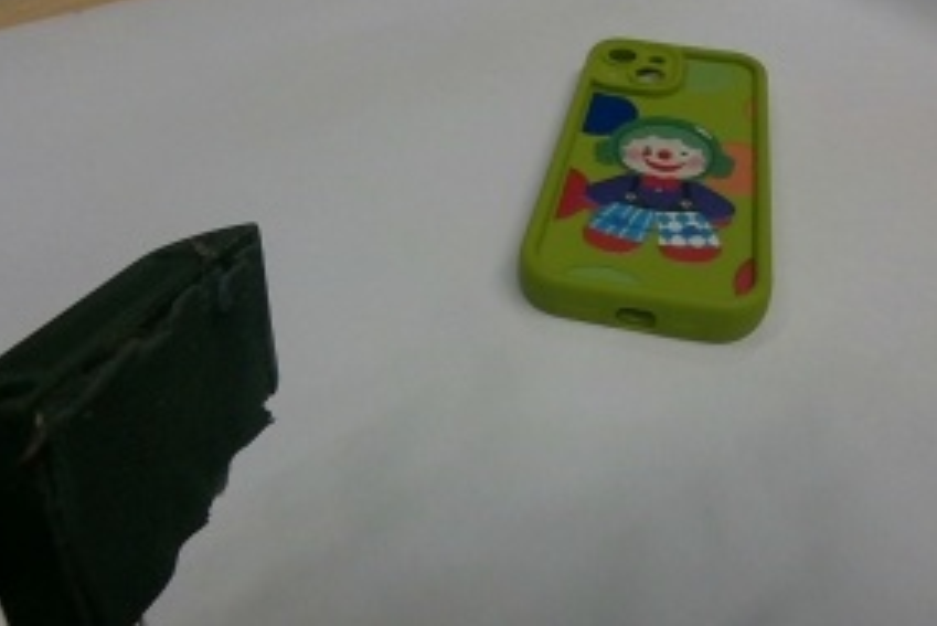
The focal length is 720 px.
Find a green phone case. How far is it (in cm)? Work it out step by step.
Pixel: (643, 253)
Endpoints: (549, 173), (765, 202)
Apparent size = sqrt((765 - 549)**2 + (202 - 173)**2) = 218 px
Actual size ~ 7.2 cm
Distance from the camera = focal length * actual size / apparent size = 720 * 7.2 / 218 = 23.8 cm
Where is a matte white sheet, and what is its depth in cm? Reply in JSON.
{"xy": [518, 468], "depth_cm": 17.8}
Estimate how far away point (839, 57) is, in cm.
33.2
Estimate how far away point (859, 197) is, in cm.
25.7
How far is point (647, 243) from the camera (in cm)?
22.3
